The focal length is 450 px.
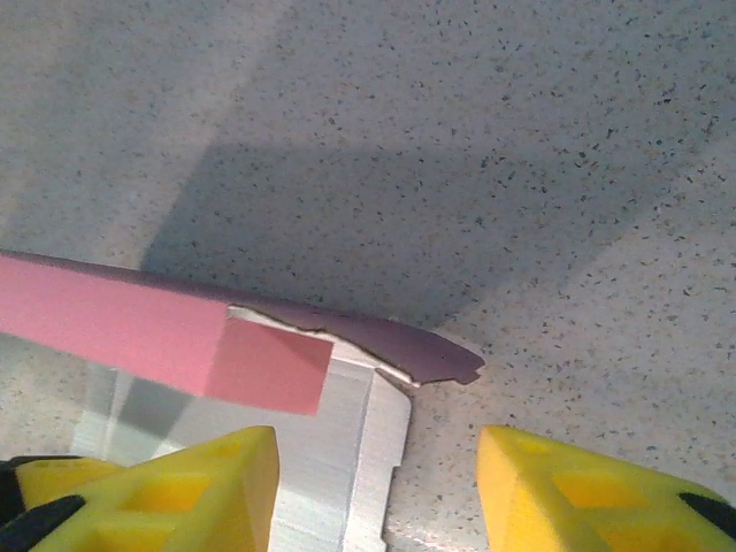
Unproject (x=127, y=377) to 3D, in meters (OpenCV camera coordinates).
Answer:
(-0.171, 0.068, 0.314)

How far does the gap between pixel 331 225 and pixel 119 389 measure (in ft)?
0.640

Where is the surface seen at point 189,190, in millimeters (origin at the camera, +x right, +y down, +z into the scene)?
(-125, -63, 311)

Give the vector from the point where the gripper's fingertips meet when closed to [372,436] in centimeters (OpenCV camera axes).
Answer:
(0.0, 5.1, 15.3)

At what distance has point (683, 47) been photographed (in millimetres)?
211

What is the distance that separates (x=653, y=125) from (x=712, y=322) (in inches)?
3.74

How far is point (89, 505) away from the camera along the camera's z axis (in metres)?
0.061

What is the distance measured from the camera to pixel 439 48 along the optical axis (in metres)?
0.256

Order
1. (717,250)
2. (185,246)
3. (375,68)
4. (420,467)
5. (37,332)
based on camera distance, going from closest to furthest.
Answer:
1. (37,332)
2. (717,250)
3. (420,467)
4. (375,68)
5. (185,246)

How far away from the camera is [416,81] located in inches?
10.18

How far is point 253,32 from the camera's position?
12.03 inches

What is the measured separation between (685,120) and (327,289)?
199 mm

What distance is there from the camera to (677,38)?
0.212 metres

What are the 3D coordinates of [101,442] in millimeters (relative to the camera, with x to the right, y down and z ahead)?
(-190, 115, 316)

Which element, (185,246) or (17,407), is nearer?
(185,246)

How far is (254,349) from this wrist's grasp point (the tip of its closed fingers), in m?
0.054

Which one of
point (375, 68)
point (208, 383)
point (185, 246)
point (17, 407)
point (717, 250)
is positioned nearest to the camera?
point (208, 383)

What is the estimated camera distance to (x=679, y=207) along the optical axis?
0.205 metres

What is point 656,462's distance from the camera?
7.80 inches

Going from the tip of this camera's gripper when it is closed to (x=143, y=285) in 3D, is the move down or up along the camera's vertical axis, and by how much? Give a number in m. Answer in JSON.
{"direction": "up", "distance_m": 0.033}

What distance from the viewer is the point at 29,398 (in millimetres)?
349

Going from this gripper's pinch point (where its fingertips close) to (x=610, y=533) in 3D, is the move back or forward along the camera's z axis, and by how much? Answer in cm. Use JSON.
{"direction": "back", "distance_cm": 3.6}

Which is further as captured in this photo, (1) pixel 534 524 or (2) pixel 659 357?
(2) pixel 659 357

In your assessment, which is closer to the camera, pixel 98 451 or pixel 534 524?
pixel 534 524

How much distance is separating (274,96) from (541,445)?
278 mm

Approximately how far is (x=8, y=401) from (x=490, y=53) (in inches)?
17.06

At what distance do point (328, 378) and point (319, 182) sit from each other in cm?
11.8
